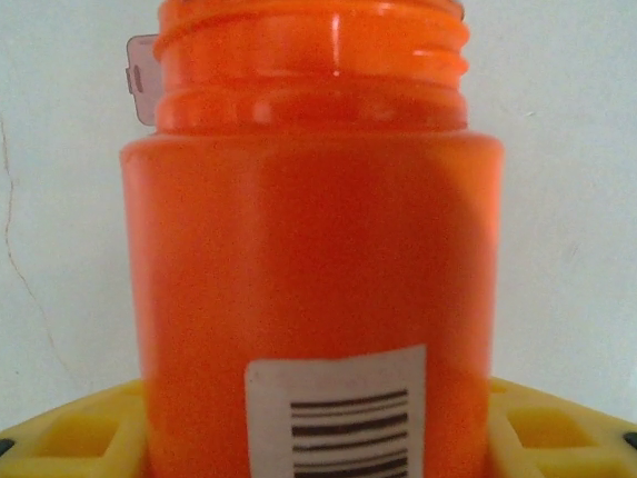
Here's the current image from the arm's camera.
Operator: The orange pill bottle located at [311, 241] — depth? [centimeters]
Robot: roughly 5.2 cm
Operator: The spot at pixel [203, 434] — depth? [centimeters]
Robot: roughly 5.9 cm
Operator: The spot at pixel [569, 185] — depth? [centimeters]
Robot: roughly 13.4 cm
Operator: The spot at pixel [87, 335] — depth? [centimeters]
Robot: roughly 21.4 cm
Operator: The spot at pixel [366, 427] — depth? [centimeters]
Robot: roughly 5.6 cm
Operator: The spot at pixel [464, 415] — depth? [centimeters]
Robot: roughly 6.2 cm
